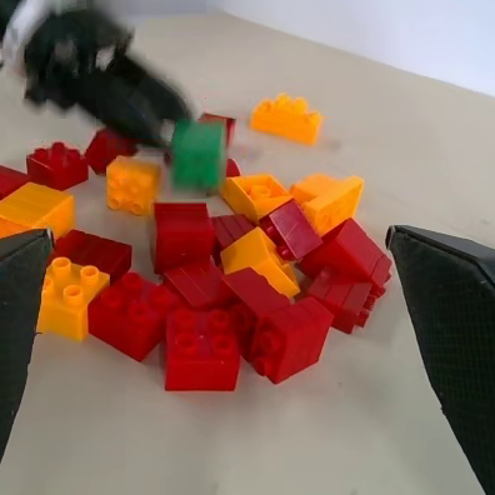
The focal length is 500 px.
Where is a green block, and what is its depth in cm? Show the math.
Pixel: (199, 143)
Edge pixels: (198, 123), (198, 189)
Apparent size = 189 - 123 = 66 px
Physical size ≈ 4.1 cm
Depth = focal length · physical size / apparent size = 500 · 4.1 / 66 = 31.1 cm
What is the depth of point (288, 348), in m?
0.210
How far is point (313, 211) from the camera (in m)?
0.293
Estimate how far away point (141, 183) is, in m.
0.306
